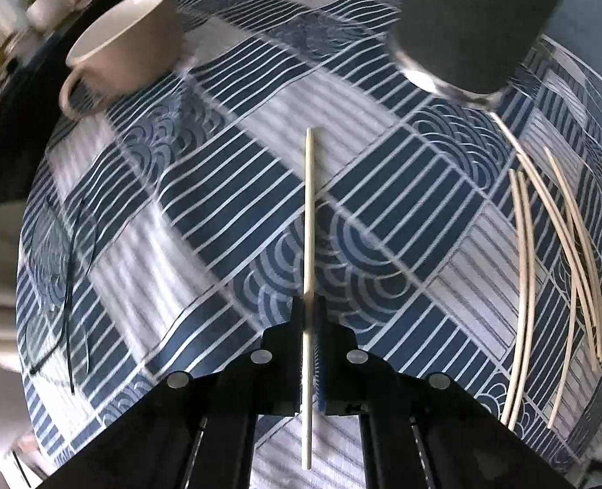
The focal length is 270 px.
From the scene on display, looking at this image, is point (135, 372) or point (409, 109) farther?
point (409, 109)

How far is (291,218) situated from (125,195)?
11.5 centimetres

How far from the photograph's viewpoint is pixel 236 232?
0.14 m

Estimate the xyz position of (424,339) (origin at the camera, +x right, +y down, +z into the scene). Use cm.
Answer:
(6.5, 5.1, 12.6)

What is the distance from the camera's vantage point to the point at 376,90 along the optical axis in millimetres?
159

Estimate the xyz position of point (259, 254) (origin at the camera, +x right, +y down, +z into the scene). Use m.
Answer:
(-0.022, 0.005, 0.139)

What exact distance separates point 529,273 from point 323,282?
0.455 ft

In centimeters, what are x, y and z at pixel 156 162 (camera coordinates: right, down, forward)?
(-9.7, -5.4, 15.4)

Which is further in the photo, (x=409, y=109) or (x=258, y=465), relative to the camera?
(x=409, y=109)

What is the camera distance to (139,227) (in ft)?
0.48

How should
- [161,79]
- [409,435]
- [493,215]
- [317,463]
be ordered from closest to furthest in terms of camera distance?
[409,435]
[317,463]
[493,215]
[161,79]

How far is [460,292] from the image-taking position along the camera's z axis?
129mm

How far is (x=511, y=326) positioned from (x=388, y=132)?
0.15m

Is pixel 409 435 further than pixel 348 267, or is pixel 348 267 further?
pixel 348 267

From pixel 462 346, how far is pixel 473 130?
14.6 cm

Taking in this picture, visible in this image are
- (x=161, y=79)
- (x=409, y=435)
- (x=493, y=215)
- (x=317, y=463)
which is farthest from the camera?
(x=161, y=79)

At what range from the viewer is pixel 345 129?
15.3 centimetres

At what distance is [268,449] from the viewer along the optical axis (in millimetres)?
115

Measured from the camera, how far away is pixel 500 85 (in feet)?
0.45

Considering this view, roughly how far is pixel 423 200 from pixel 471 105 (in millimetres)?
102

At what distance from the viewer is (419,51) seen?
0.14 m

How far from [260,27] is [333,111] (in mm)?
128

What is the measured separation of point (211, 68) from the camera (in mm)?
171
